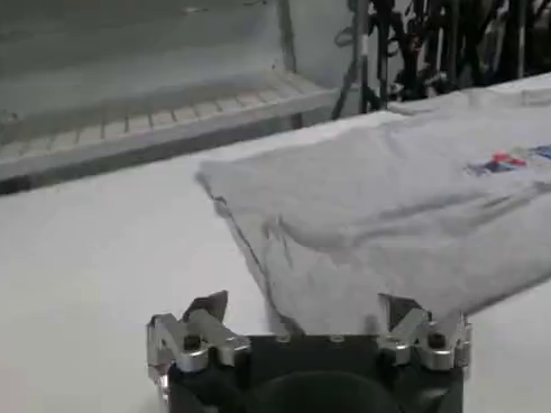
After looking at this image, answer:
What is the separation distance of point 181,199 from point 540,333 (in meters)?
0.353

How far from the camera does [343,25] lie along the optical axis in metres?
1.267

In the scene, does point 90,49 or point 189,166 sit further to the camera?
point 90,49

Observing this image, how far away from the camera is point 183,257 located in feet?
1.100

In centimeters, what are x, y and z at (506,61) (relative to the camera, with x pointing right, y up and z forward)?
(83.4, 52.4, 132.1)

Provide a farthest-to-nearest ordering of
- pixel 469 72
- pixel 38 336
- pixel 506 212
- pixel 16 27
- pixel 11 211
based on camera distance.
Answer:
pixel 469 72 > pixel 16 27 > pixel 11 211 > pixel 506 212 > pixel 38 336

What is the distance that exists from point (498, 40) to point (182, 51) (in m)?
1.181

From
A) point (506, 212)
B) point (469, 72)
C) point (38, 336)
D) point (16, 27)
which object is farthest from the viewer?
point (469, 72)

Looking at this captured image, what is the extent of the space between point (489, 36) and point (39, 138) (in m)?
1.626

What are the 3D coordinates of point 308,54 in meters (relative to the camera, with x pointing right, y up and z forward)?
(0.115, 0.534, 1.305)

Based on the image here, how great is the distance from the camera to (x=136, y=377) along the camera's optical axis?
0.232m

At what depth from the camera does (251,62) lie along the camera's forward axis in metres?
1.231

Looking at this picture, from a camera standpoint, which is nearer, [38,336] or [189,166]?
[38,336]

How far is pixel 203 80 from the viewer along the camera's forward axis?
1.209 metres

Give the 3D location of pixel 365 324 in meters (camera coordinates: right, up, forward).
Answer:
(0.060, -0.079, 0.245)

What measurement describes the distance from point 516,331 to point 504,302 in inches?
0.95

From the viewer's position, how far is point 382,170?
0.433 m

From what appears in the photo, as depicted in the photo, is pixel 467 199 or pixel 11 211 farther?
pixel 11 211

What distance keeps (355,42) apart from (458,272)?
72.8 centimetres

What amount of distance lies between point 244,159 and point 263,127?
2.728 ft

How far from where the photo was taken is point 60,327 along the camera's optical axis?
0.908ft

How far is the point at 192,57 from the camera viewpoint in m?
1.167

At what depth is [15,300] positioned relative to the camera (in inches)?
12.16
